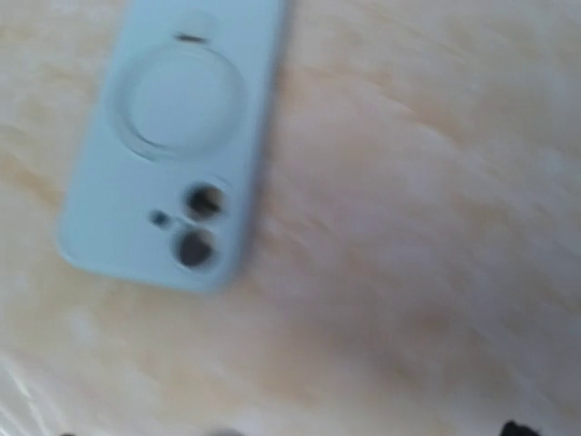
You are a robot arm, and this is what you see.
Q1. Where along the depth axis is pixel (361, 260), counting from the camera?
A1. 18.5 cm.

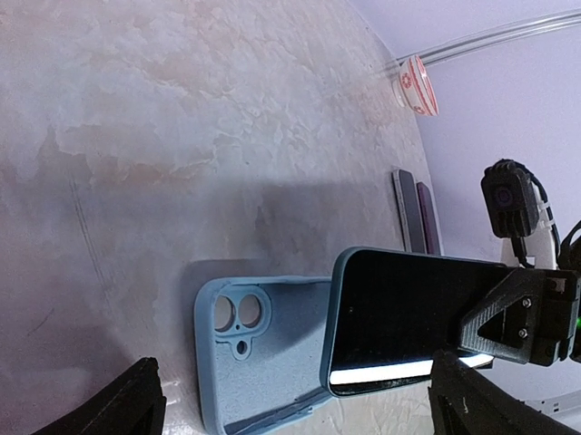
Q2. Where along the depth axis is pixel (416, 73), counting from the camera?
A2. 45.4 cm.

